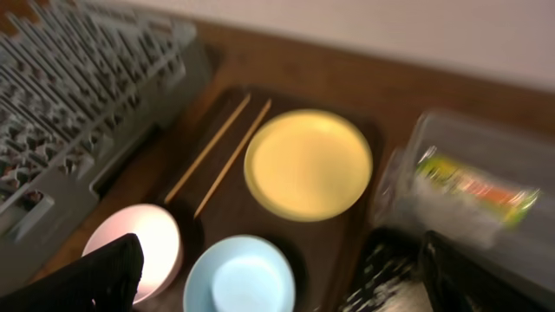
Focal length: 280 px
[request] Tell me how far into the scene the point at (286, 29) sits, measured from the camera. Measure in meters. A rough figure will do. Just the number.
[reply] 0.63
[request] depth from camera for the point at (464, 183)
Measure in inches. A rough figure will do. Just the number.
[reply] 14
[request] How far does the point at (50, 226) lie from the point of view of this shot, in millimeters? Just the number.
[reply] 375
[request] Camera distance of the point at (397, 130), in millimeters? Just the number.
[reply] 464
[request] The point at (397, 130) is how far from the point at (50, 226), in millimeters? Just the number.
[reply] 530
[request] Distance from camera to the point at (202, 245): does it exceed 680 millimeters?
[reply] No.
